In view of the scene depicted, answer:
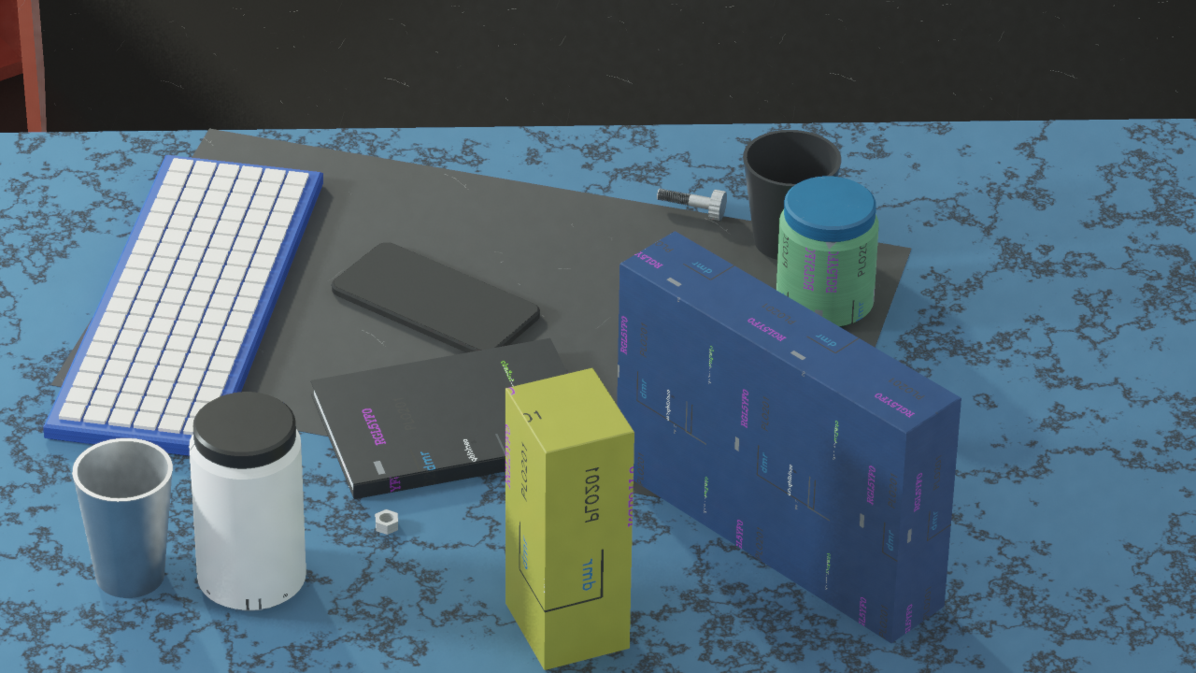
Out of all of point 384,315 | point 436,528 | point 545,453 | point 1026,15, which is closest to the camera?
point 545,453

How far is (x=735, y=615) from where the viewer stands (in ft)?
9.783

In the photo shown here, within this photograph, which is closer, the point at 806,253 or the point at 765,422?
the point at 765,422

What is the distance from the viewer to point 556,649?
2.925 meters

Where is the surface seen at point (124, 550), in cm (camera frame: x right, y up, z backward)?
(-33.2, -15.0, -295.5)

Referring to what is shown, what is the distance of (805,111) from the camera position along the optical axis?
15.248ft

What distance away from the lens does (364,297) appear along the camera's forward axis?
10.693ft

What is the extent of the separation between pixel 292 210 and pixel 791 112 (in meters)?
1.396

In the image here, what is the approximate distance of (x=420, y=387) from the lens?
3.162 meters

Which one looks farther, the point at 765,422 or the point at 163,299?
the point at 163,299

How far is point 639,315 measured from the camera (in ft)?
9.855

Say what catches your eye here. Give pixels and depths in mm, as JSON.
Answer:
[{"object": "keyboard", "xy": [185, 301], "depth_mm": 3243}, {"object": "jar", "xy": [248, 501], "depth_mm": 2911}]

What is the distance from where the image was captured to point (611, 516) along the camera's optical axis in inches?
113.04

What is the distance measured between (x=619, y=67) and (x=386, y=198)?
1.361 meters

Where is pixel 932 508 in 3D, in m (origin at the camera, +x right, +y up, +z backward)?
(0.232, -0.119, -2.915)

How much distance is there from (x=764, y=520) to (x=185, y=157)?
0.659 metres

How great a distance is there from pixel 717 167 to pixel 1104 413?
16.75 inches

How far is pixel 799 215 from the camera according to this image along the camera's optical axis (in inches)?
125.95
